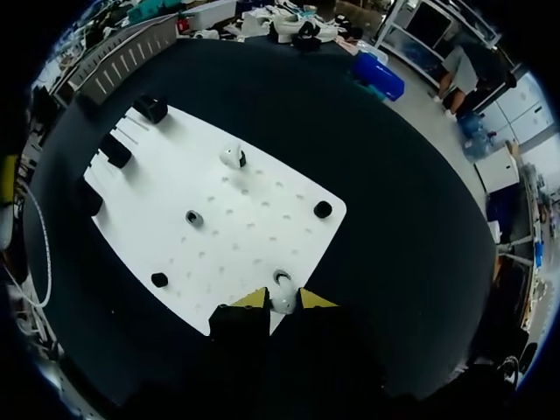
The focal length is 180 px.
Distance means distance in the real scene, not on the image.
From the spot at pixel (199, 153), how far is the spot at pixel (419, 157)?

about 0.259 m

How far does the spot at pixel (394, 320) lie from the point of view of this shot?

about 0.144 m

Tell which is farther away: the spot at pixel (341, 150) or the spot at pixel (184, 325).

the spot at pixel (341, 150)

